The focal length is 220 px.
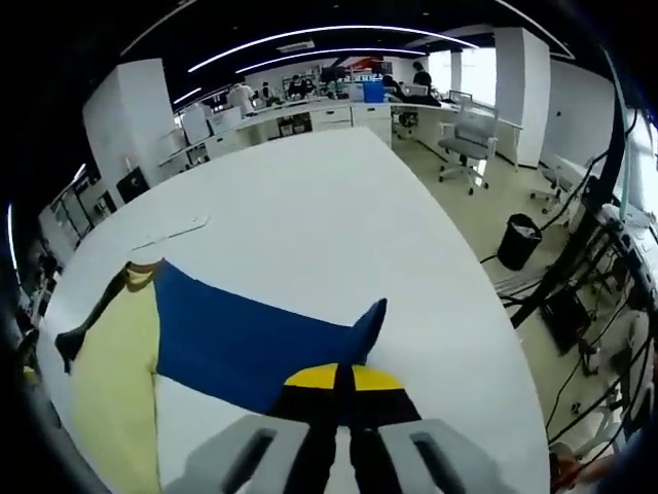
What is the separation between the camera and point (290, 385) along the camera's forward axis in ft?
0.284

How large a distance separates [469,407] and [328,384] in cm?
15.0

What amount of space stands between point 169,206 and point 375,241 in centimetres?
65.7

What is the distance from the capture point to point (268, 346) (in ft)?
0.648

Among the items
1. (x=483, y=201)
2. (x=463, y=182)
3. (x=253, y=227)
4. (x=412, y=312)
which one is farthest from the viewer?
(x=463, y=182)

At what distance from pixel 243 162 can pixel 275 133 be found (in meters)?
3.688

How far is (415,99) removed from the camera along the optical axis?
1736 mm

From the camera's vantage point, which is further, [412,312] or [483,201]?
[483,201]

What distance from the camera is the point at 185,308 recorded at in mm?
237

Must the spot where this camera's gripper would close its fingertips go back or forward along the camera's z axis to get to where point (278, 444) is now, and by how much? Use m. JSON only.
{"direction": "back", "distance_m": 0.082}

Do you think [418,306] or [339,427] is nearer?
[339,427]

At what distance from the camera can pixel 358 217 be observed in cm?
33.9

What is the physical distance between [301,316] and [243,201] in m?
0.335

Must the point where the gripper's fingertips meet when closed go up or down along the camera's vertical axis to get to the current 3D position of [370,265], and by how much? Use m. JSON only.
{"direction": "up", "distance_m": 0.052}

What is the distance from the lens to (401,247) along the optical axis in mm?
283

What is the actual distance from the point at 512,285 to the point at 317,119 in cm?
210.3

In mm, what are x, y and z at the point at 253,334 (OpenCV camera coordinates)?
(-91, 76, 207)

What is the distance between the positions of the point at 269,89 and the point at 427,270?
598.9 cm

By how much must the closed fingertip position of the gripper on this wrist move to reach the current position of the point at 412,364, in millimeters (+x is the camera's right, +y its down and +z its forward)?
(56, 39, 49)

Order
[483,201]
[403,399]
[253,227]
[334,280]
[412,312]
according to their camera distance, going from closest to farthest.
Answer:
[403,399]
[412,312]
[334,280]
[253,227]
[483,201]

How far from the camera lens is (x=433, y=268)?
0.252 m

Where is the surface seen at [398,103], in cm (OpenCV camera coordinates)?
(59.3, -161.3, 170.8)

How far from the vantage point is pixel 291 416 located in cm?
6.4

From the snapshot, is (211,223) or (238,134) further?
(238,134)

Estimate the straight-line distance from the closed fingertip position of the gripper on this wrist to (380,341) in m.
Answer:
0.079

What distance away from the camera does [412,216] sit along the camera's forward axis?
328mm

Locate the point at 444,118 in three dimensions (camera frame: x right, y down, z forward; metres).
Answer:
(1.285, -1.764, 2.005)
